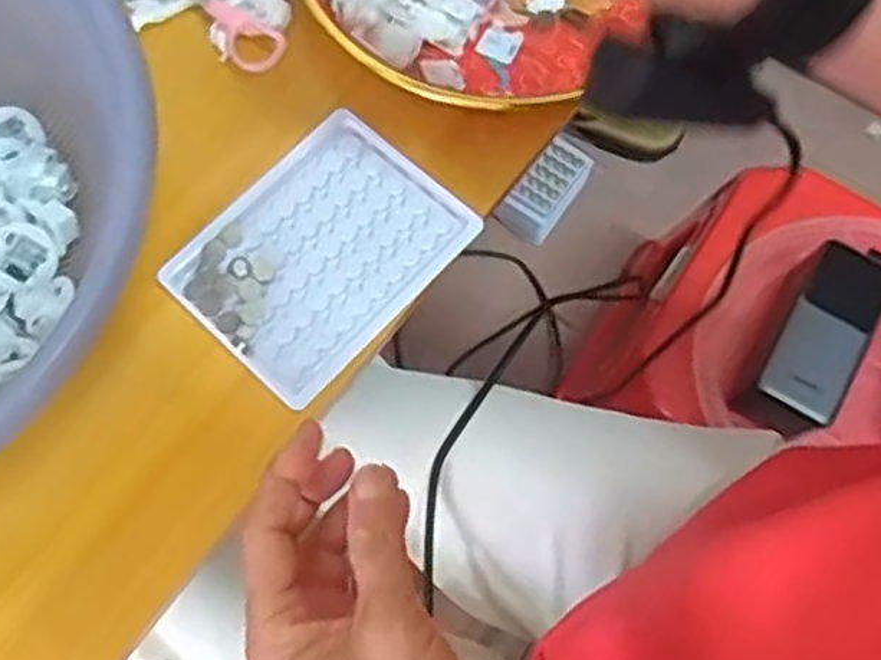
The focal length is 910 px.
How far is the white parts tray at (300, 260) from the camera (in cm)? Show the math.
Endpoints: (411, 161), (226, 347)
Real span ~ 12.7 cm
Span in pixels = sqrt((411 - 226)**2 + (347 - 161)**2) = 262 px
Depth = focal length * real span / span in pixels = 910 * 12.7 / 262 = 44.1 cm
